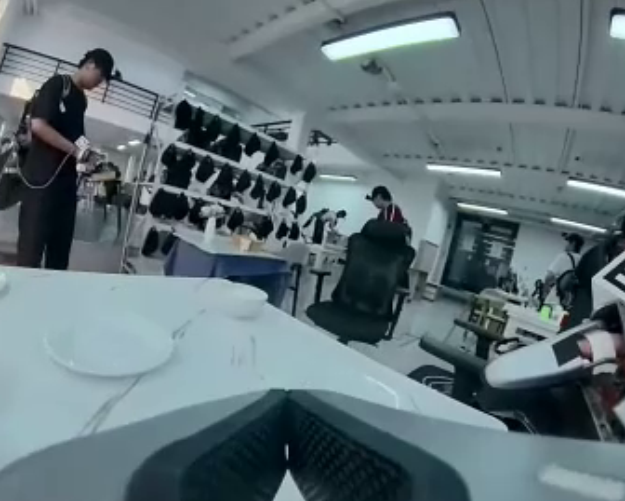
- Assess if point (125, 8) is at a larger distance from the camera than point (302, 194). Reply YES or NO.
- NO
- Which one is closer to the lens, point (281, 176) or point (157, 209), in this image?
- Point (157, 209) is closer.
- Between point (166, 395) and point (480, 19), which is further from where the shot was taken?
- Point (480, 19) is more distant.
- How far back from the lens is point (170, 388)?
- The camera is 0.25 metres from point (170, 388).
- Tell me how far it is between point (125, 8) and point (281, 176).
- Just about 2.67 metres.
